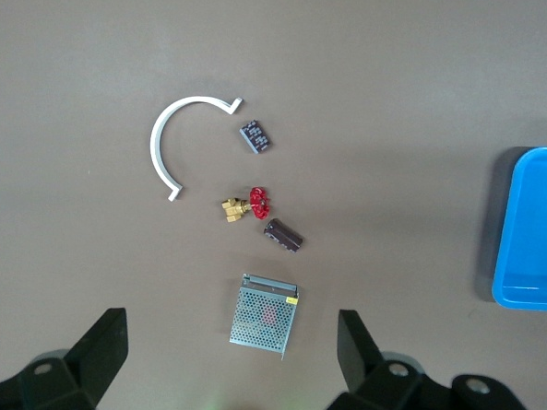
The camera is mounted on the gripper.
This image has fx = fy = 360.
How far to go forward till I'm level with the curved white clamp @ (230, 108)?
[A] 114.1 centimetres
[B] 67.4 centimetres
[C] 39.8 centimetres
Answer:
[C] 39.8 centimetres
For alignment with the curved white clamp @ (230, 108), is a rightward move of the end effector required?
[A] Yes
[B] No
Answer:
[B] No
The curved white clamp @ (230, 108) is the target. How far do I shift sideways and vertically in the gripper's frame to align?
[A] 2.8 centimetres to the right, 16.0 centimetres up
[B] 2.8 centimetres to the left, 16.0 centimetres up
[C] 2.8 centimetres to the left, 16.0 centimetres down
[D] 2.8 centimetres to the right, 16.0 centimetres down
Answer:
[B] 2.8 centimetres to the left, 16.0 centimetres up
